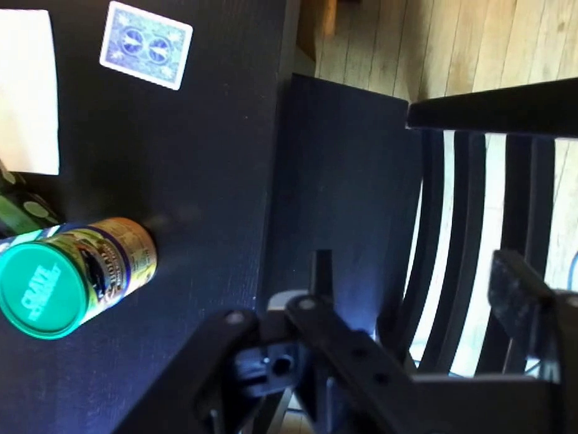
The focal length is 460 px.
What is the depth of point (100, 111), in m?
0.490
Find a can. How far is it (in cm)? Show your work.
Position in the image: (68, 273)
Opposite edges: (63, 232), (89, 319)
Span in pixels = √((89 - 63)² + (319 - 232)²) = 91 px
Actual span ≈ 8.3 cm
Distance = focal length · actual span / span in pixels = 460 · 8.3 / 91 = 42.0 cm
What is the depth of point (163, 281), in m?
0.521
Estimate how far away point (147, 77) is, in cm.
47.5
